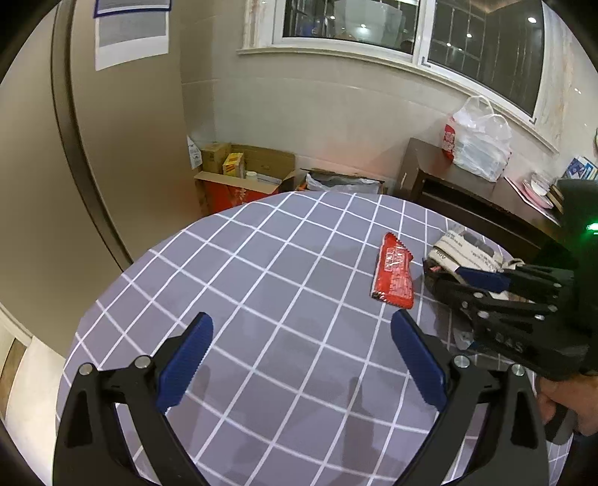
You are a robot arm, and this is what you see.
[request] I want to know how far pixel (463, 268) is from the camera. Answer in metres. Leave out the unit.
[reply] 0.173
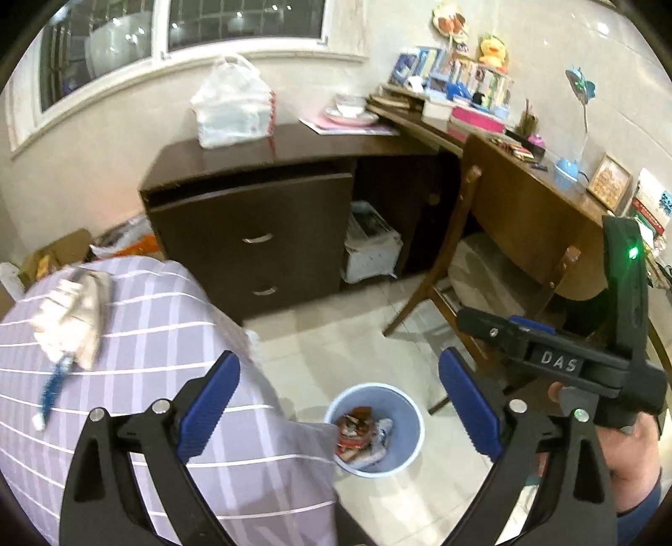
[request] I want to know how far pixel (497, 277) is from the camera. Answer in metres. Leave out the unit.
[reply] 0.684
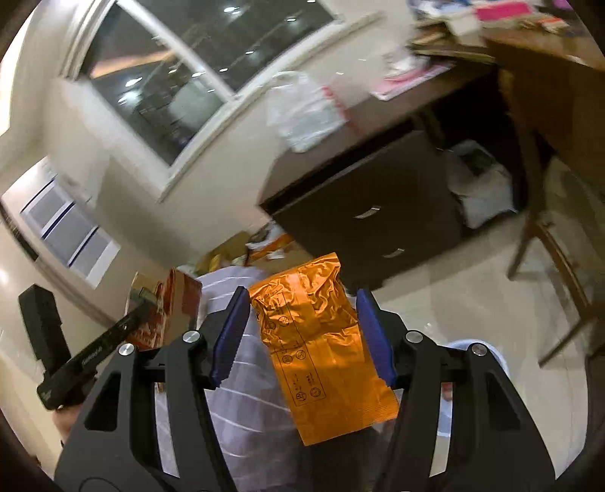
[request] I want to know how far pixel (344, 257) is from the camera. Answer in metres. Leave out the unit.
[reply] 0.907
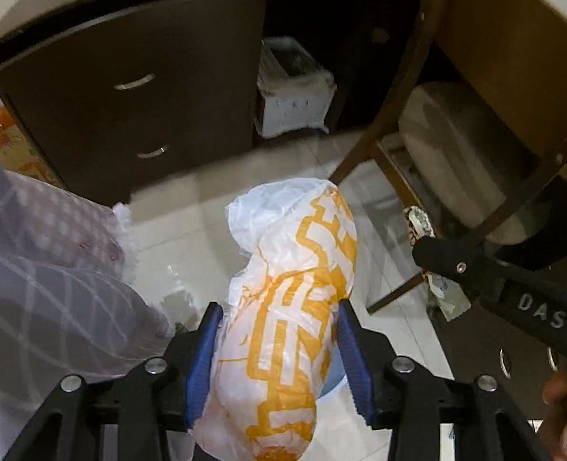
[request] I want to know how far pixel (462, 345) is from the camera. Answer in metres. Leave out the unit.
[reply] 0.689
